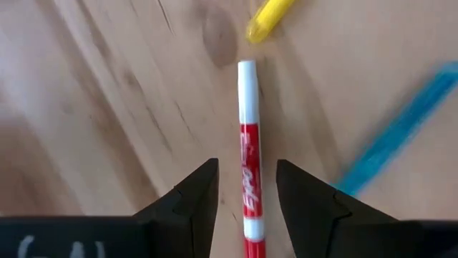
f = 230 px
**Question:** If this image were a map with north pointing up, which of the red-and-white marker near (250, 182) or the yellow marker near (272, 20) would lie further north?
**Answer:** the yellow marker

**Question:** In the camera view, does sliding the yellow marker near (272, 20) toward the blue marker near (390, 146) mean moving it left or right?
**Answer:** right

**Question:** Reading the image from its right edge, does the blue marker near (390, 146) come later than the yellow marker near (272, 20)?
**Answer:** no

